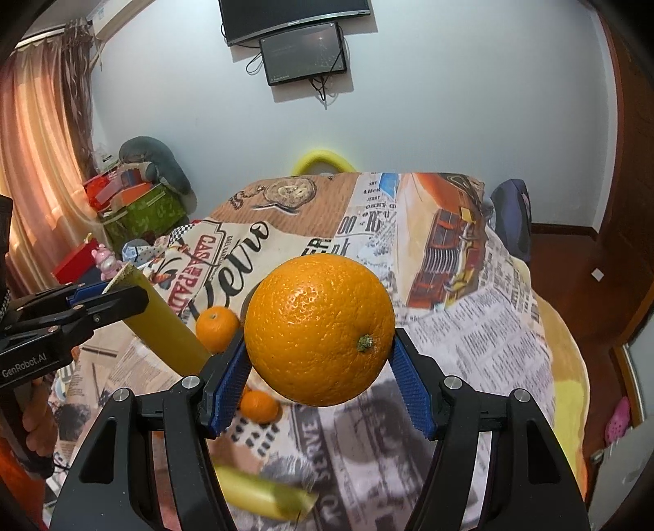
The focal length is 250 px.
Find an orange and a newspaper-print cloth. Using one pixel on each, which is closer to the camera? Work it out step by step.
Orange: pixel (321, 317), depth: about 8.2 cm
Newspaper-print cloth: pixel (466, 309), depth: about 28.6 cm
Compare the depths: 8.2 < 28.6
Closer: orange
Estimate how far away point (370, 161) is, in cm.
122.5
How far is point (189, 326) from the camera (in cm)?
34.0
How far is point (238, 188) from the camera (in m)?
1.441
